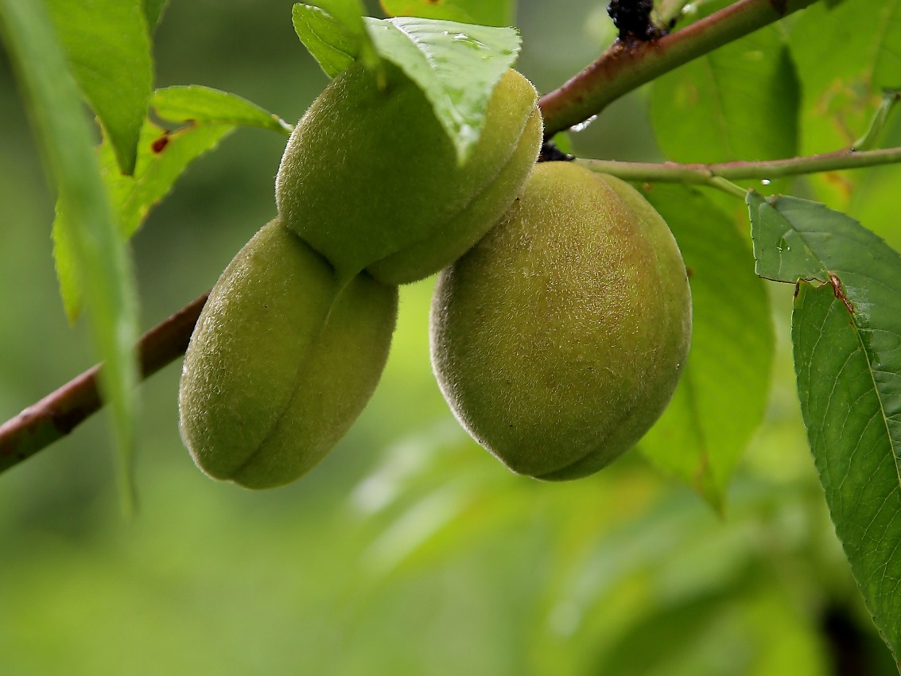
Q1. Need depth of the green unripe peach at (x=564, y=324) from the camera. Answer in mm.
A1. 316

Q2. Is the breadth of the green unripe peach at (x=564, y=324) smaller than 18 millimeters?
A2. no

